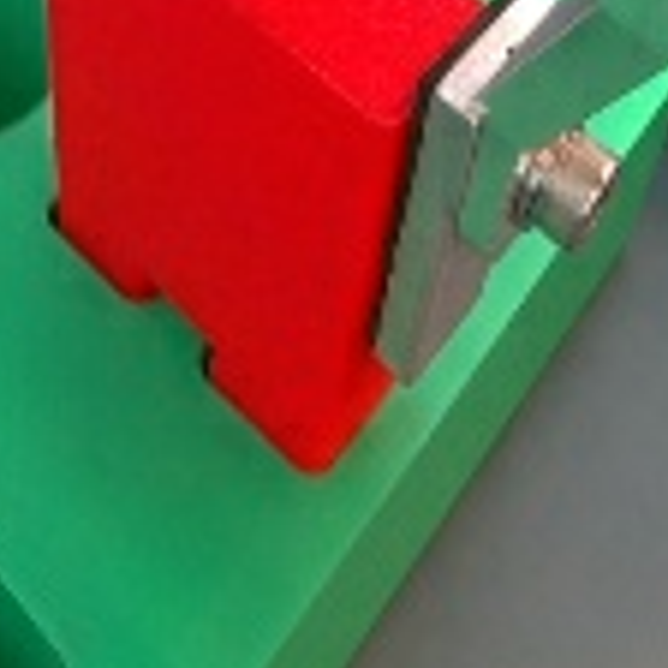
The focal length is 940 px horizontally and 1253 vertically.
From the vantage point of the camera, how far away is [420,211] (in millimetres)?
122

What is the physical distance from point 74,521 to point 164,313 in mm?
35

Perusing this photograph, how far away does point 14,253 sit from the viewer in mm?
168

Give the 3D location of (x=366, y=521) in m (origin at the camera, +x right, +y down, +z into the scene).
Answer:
(0.005, 0.023, 0.153)

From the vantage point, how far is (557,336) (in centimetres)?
23.5

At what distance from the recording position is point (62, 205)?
168 mm

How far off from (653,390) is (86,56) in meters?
0.16

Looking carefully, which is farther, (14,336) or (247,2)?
(14,336)

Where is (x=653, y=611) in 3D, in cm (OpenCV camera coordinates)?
(6.6, 4.4, 21.0)

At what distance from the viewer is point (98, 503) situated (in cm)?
14.6

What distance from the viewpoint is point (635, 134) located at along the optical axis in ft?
0.70

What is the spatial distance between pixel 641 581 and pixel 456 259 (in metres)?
0.11

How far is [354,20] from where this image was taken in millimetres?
120

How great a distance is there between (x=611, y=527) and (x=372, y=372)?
0.303 feet

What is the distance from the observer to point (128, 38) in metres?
0.14

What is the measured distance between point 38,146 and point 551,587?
0.13 metres

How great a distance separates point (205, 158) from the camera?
13.6 cm

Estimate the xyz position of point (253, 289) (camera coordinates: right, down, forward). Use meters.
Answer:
(-0.012, -0.005, 0.142)

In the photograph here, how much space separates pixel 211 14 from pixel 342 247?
29 mm
